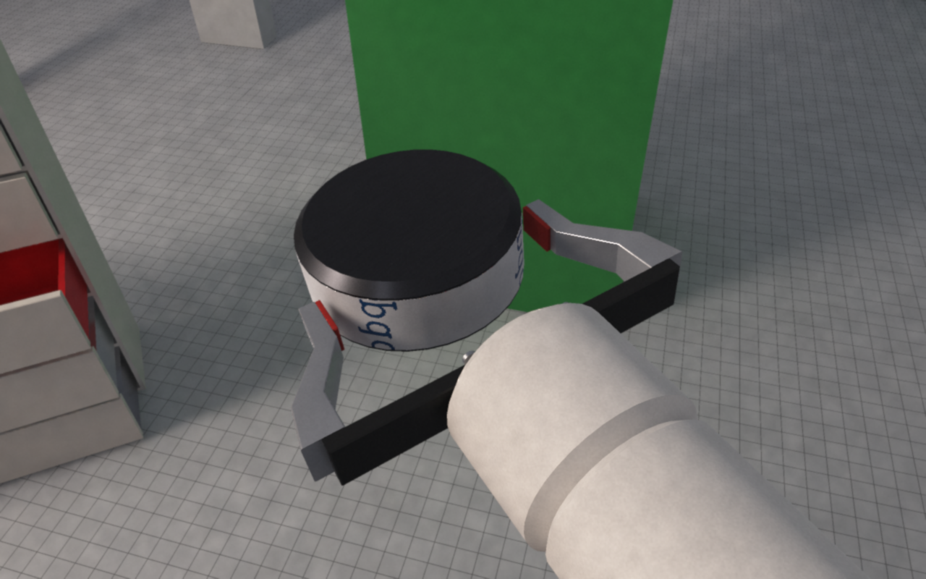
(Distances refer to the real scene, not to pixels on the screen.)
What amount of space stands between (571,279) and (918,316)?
637 mm

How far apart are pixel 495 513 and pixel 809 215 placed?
37.74 inches

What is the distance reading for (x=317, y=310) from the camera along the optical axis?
248mm

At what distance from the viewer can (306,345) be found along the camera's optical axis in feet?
4.17

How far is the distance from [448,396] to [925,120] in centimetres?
197.8

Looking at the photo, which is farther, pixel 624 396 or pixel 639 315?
pixel 639 315

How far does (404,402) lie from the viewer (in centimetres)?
21.3

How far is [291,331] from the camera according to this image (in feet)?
4.25

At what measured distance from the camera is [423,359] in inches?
48.86

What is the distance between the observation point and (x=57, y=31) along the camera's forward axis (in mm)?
2263

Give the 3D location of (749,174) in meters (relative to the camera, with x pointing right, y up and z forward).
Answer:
(0.644, 0.260, 1.620)

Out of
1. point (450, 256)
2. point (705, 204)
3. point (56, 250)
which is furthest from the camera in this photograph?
point (705, 204)

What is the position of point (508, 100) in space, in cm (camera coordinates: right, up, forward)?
(6.5, 27.2, 103.3)

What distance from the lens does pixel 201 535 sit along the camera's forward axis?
39.87 inches

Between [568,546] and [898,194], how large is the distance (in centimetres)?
167.7

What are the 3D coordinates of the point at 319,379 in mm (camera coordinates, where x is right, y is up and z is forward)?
(-45, -28, 225)

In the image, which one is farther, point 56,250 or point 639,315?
point 56,250

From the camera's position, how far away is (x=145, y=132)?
1.81 meters

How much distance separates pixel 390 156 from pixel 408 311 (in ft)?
0.26

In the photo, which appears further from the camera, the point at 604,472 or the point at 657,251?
the point at 657,251

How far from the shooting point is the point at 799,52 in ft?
6.72

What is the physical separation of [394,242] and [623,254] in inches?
3.20

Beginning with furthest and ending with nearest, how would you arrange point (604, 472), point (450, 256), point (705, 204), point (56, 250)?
1. point (705, 204)
2. point (56, 250)
3. point (450, 256)
4. point (604, 472)
